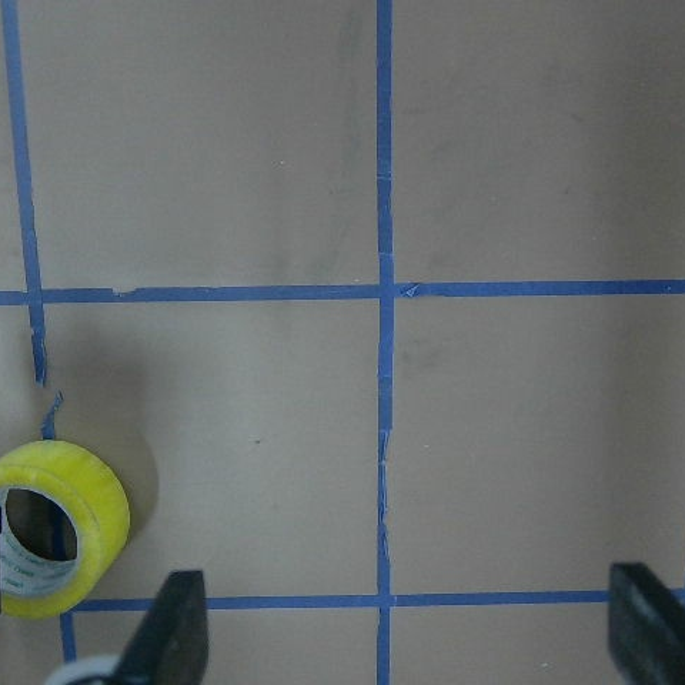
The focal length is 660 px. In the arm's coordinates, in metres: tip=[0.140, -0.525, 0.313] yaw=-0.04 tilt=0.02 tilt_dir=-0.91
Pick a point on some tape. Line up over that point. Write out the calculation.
Tape: at (57, 470)
Going straight down, the gripper lands at: (366, 367)
Error right in the image ≈ -0.212 m
Error up in the image ≈ -0.062 m
Image right, in the arm's axes = (cos(yaw), sin(yaw)) = (cos(-0.04), sin(-0.04)) = (0.999, -0.040)
Image up, in the arm's axes = (-sin(yaw), cos(yaw)) = (0.040, 0.999)
Move = error right × image right + error up × image up = -0.212 × (0.999, -0.040) + (-0.062) × (0.040, 0.999) = (-0.214, -0.053) m
New position = tip + move = (0.140, -0.525) + (-0.214, -0.053) = (-0.074, -0.578) m
Length of the move = √((-0.214)² + (-0.053)²) = 0.220 m
Already lined up (within 0.02 m)? 0.220 ≥ 0.02, so no
